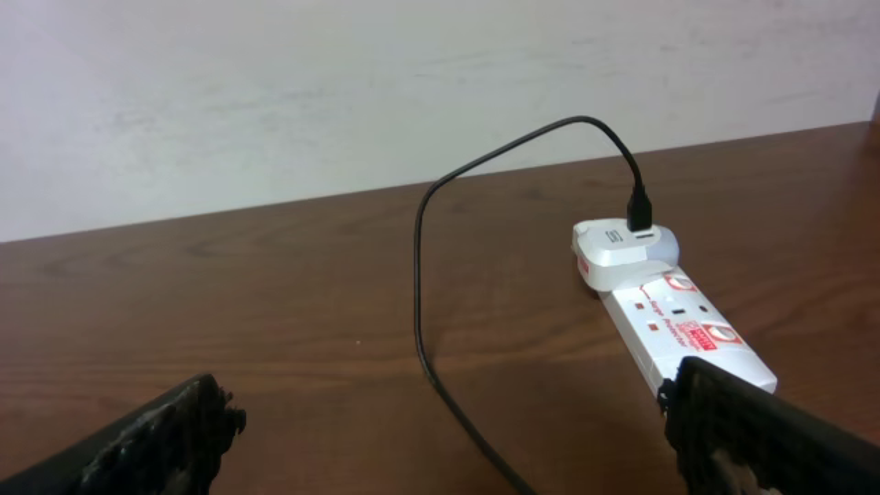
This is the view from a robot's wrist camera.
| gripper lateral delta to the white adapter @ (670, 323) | right by 15.3 cm |
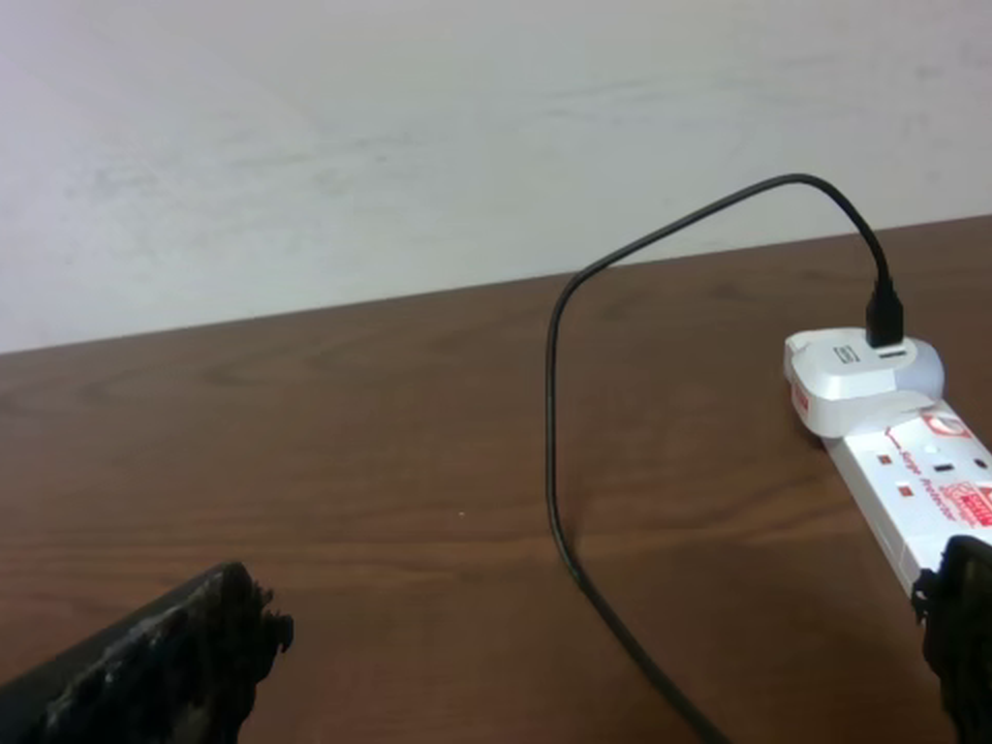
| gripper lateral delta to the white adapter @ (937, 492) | right by 15.3 cm |
